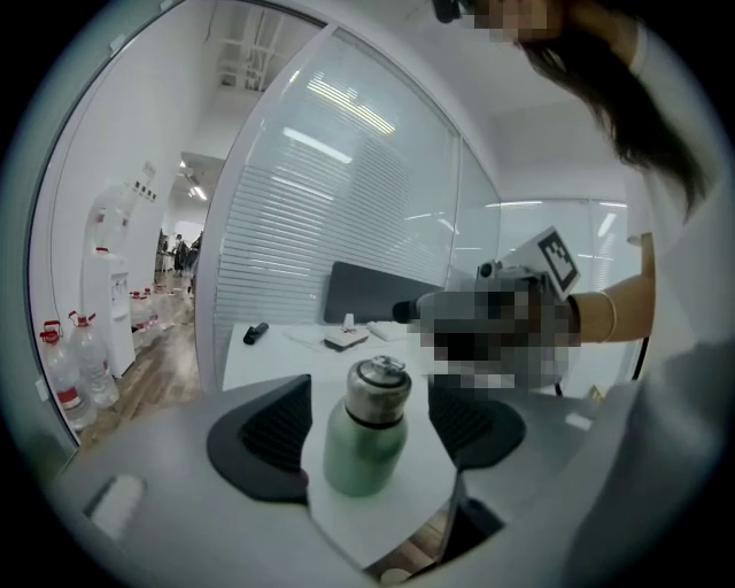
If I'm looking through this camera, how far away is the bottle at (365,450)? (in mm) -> 116 millimetres
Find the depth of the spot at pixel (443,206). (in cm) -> 103.5 centimetres
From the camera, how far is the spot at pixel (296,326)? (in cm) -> 56.3 centimetres
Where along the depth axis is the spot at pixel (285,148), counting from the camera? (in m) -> 0.463 metres
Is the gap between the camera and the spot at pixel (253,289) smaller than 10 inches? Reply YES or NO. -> NO
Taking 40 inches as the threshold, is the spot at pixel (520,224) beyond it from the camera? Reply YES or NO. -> YES
